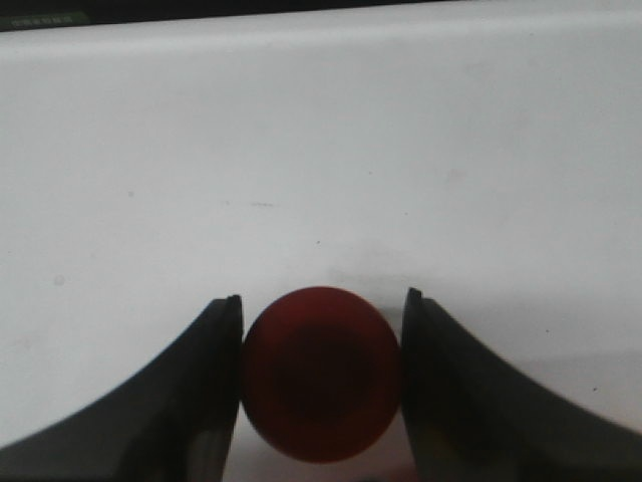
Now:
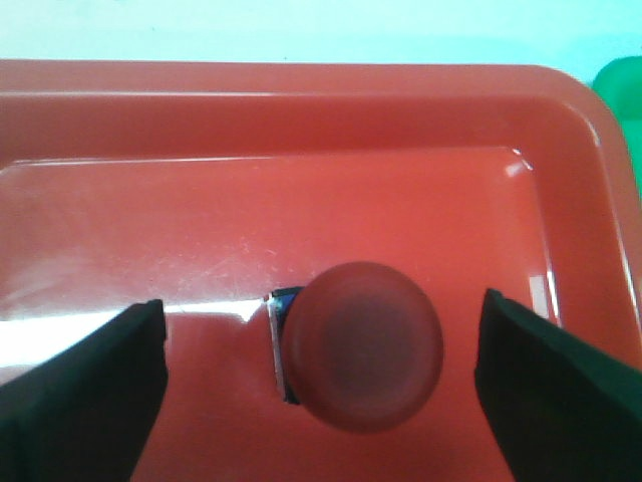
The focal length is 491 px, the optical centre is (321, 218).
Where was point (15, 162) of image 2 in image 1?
out of view
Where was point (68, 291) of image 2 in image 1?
out of view
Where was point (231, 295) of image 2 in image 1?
out of view
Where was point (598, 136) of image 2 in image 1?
out of view
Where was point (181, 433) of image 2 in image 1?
out of view
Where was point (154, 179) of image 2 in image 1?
out of view
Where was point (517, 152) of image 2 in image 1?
out of view
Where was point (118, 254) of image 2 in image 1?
out of view
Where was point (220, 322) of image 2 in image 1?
out of view
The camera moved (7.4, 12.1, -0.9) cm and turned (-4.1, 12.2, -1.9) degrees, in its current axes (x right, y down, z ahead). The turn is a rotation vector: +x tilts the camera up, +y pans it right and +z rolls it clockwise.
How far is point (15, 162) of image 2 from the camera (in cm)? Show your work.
Match in image 1: out of view, so can't triangulate
Depth by eye ≈ 17.7 cm
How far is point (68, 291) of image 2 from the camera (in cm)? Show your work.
Match in image 1: out of view, so can't triangulate
Depth by eye ≈ 17.3 cm
